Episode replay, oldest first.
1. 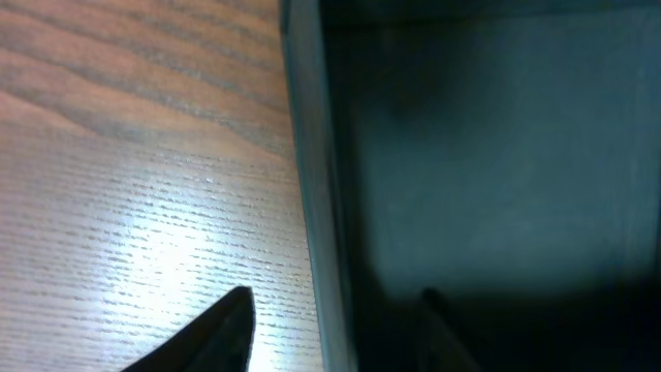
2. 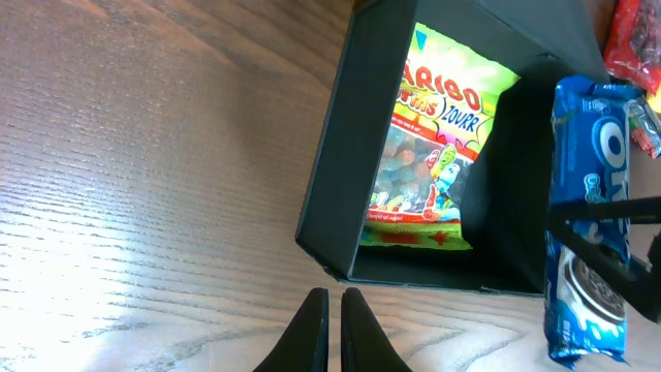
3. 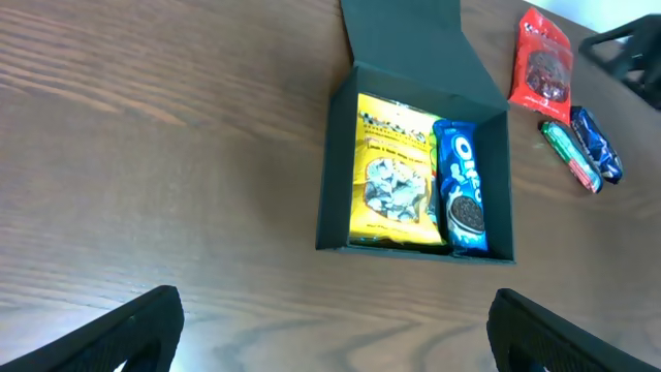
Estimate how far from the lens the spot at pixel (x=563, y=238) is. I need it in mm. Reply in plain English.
The spot at pixel (x=563, y=238) sits about 492 millimeters away.

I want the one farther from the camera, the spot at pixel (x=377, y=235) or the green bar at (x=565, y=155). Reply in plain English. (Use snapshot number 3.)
The green bar at (x=565, y=155), by depth.

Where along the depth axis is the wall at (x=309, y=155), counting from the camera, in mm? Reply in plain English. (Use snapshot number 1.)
It's 146 millimeters away.

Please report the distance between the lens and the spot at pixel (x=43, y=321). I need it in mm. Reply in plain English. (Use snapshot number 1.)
That's 152 millimeters.

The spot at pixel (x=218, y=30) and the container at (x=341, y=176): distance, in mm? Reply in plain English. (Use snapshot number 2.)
Best guess: 124 millimeters.

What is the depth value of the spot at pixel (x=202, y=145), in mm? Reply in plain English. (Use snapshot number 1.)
About 147 millimeters from the camera.

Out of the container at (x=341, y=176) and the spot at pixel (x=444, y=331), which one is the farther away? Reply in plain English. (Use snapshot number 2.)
That would be the spot at pixel (x=444, y=331).

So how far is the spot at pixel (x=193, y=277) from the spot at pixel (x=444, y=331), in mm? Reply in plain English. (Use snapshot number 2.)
roughly 256 millimeters

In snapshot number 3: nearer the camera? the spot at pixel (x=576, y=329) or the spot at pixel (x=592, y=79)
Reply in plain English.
The spot at pixel (x=576, y=329), it seems.

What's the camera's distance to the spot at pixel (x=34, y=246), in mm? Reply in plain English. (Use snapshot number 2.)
I'd estimate 193 millimeters.

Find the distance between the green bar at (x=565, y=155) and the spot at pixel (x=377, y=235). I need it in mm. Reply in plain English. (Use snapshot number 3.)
My estimate is 369 millimeters.

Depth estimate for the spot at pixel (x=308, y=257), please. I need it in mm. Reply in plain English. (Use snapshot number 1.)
Around 165 millimeters.

